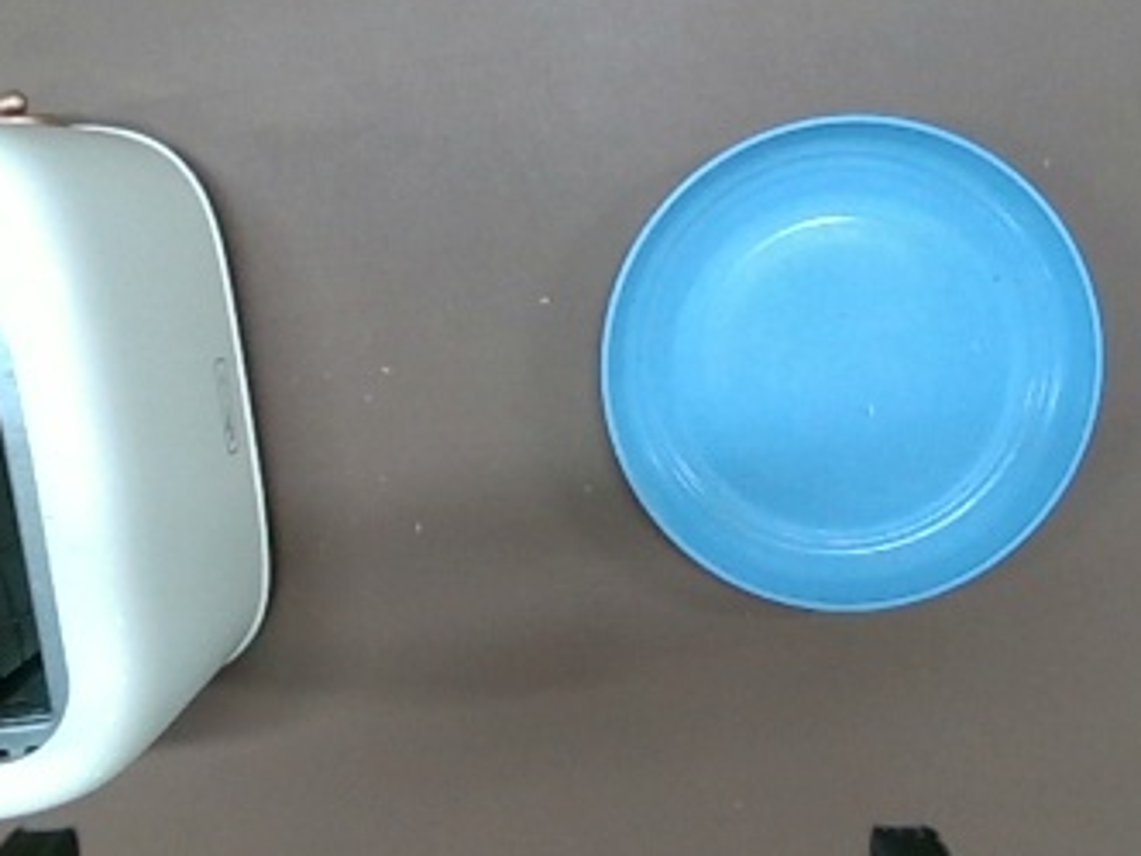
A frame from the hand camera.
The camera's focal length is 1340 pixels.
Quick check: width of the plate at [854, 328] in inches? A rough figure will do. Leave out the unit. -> 8
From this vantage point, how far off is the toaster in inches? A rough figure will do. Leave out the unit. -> 16
